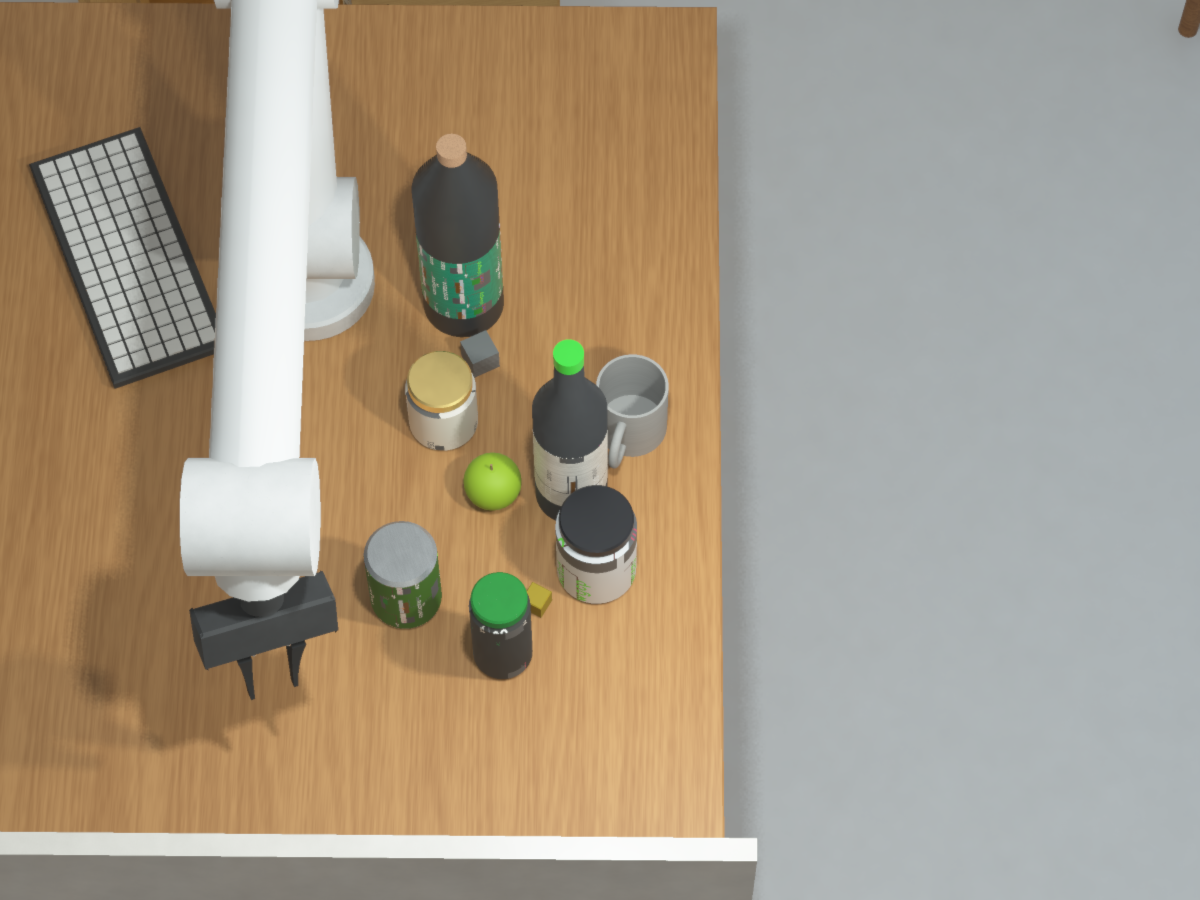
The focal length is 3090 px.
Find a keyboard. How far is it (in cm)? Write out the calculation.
Position in the image: (127, 256)
Edge pixels: (72, 278), (183, 235)
Span in the image = √((183 − 72)² + (278 − 235)²) = 119 px
Actual span ≈ 12.9 cm
Distance from the camera = focal length × actual span ÷ span in the image = 3090 × 12.9 ÷ 119 = 335.0 cm
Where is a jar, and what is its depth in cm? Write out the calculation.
Position in the image: (596, 544)
Edge pixels: (556, 544), (636, 544)
Span in the image = 636 − 556 = 80 px
Actual span ≈ 8.1 cm
Distance from the camera = focal length × actual span ÷ span in the image = 3090 × 8.1 ÷ 80 = 312.9 cm
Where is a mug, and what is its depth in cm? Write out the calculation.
Position in the image: (634, 406)
Edge pixels: (628, 355), (643, 454)
Span in the image = √((643 − 628)² + (454 − 355)²) = 100 px
Actual span ≈ 10.6 cm
Distance from the camera = focal length × actual span ÷ span in the image = 3090 × 10.6 ÷ 100 = 327.5 cm
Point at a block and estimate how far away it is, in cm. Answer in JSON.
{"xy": [539, 599], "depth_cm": 317.9}
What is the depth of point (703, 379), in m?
3.324
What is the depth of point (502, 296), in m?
3.341
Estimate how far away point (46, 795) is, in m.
3.107
